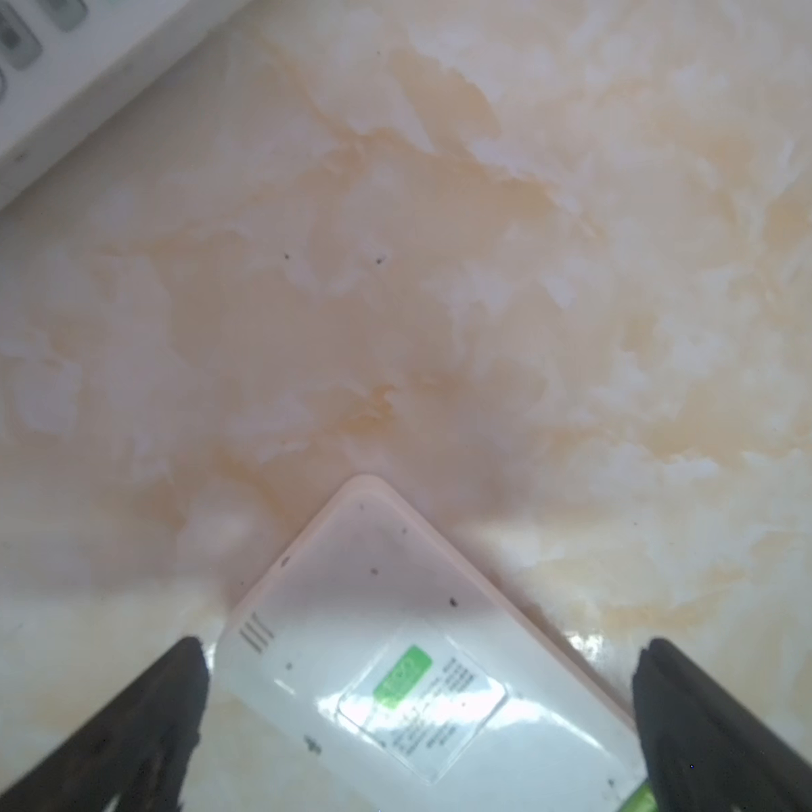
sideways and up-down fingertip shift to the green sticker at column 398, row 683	0.5 cm to the left, 2.5 cm down
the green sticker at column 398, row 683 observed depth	11.7 cm
